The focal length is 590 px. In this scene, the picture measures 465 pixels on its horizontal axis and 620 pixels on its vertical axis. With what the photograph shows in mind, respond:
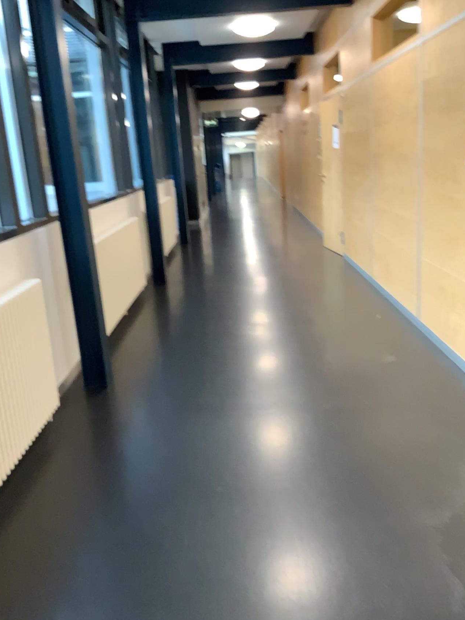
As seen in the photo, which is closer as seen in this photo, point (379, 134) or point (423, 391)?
point (423, 391)

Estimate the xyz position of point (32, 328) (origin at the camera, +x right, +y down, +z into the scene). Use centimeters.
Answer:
(-103, 10, 302)

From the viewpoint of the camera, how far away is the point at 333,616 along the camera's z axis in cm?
183

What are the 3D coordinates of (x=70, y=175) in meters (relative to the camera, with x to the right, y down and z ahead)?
(-0.97, -0.80, 3.48)

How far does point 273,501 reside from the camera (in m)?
2.47

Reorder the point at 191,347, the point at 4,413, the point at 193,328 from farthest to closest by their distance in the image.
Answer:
the point at 193,328
the point at 191,347
the point at 4,413

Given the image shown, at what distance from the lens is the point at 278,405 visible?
133 inches

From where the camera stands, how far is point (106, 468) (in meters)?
2.81

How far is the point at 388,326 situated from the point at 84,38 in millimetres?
2939

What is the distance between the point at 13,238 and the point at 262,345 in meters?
2.00

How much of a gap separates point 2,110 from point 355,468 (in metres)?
2.64

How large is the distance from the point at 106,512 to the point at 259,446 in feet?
2.71

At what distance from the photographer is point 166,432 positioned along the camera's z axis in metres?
3.15

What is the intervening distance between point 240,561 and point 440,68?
3.28m

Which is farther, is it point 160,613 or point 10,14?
point 10,14

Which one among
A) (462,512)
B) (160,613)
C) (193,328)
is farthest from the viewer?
(193,328)

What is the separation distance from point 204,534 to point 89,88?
105 inches

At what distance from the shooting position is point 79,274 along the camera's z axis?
3.68 meters

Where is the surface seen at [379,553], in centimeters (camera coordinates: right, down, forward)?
(53, 87, 210)

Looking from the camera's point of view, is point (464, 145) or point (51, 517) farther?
point (464, 145)

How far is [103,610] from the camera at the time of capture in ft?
6.31

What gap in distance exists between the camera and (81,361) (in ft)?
12.5

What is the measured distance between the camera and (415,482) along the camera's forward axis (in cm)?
253
